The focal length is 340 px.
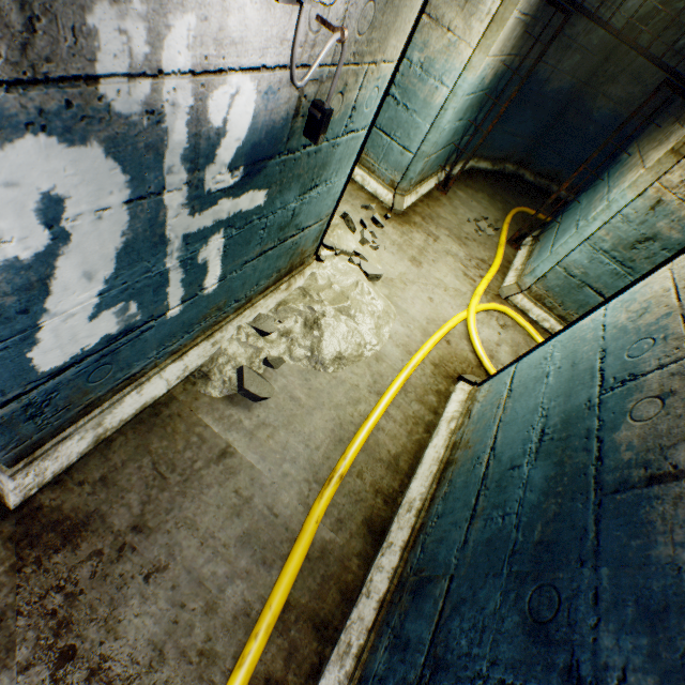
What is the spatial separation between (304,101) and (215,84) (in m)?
0.49

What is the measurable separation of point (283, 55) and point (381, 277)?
2.21m

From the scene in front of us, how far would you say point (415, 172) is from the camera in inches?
154

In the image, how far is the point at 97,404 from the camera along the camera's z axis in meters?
1.64

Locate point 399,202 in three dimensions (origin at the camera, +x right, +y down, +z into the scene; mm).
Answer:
(688, -1677, 4113)

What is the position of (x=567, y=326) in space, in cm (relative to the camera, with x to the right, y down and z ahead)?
(141, -10, 214)

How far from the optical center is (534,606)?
1027mm

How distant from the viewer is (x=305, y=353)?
248 cm

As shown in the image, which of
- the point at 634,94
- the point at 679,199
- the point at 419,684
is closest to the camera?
the point at 419,684

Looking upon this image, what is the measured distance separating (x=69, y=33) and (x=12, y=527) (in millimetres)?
1820

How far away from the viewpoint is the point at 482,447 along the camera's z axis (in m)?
1.98

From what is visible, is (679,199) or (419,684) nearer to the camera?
(419,684)

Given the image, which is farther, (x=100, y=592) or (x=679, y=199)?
(x=679, y=199)

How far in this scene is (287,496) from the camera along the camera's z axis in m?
1.94

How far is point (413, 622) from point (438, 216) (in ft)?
14.2

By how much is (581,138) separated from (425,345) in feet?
20.4

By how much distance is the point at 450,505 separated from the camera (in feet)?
6.02

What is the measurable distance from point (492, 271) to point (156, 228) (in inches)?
152

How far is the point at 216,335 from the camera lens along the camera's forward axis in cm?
219

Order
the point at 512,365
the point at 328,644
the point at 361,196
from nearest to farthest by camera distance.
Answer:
the point at 328,644 → the point at 512,365 → the point at 361,196

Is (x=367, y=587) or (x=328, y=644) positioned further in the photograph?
(x=367, y=587)

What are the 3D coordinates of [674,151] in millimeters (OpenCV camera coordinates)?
(2687, -1545, 2770)

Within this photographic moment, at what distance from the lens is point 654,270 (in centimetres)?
176
